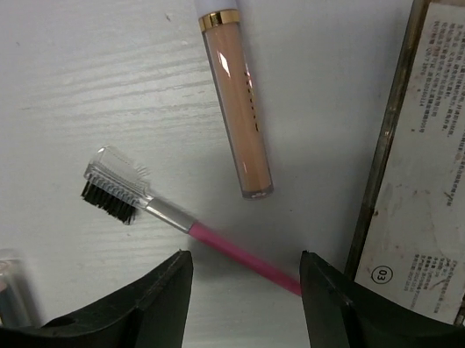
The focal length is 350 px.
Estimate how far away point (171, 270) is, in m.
0.115
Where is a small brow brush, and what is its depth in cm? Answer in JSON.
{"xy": [133, 195], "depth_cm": 14.4}
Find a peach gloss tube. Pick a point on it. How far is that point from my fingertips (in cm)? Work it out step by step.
Where the fingertips would meet: pixel (244, 257), depth ~ 14.9 cm
Peach gloss tube: pixel (239, 114), depth ~ 12.4 cm
Ahead = object depth - fingertip depth = 12.4 - 14.9 = -2.5 cm
Right of the fingertips ~ -0.2 cm
Down from the fingertips ~ -5.5 cm
Straight-line distance = sqrt(ahead**2 + right**2 + down**2) = sqrt((-2.5)**2 + (-0.2)**2 + (-5.5)**2) = 6.0 cm
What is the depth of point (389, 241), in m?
0.134
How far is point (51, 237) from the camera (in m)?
0.156
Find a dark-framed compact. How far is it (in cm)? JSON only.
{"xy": [445, 166], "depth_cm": 12.3}
